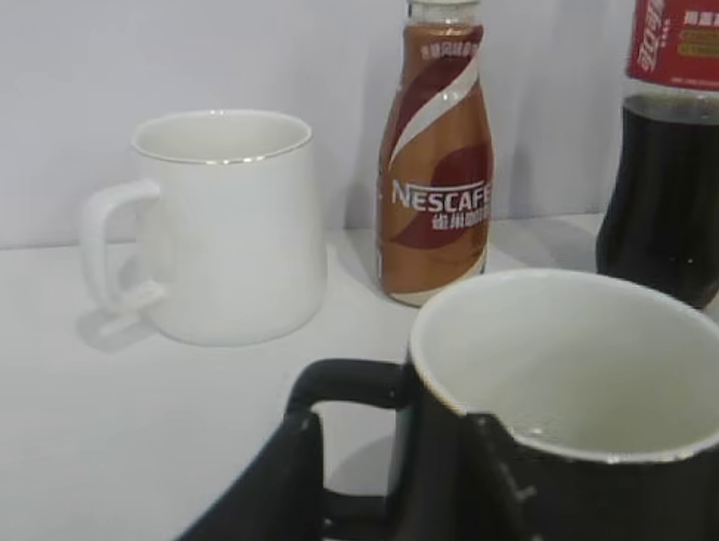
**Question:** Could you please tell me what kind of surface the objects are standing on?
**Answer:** They are standing on a plain white surface with a pale wall behind it.

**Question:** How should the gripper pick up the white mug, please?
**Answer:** Please grip it gently by its handle or around its body, keeping it upright.

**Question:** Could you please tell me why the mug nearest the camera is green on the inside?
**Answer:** Actually, the inside of the nearest mug is white, while its outside is black.

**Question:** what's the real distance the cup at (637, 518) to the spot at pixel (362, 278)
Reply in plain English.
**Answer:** 25.6 cm

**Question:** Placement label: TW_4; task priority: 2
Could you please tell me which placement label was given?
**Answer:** The placement label is TW_4.

